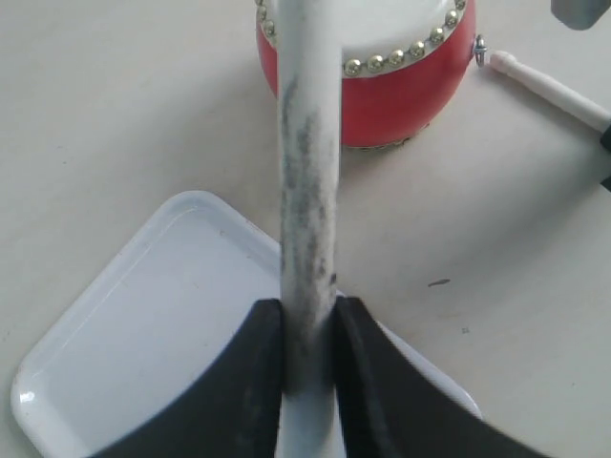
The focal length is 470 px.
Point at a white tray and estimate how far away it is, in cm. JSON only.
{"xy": [154, 320], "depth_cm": 32.6}
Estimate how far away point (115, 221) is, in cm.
36.3
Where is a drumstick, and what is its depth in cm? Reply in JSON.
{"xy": [308, 43], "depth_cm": 9.1}
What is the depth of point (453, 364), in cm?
28.5
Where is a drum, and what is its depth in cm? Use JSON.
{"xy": [408, 48], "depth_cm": 25.3}
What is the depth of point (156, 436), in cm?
6.3
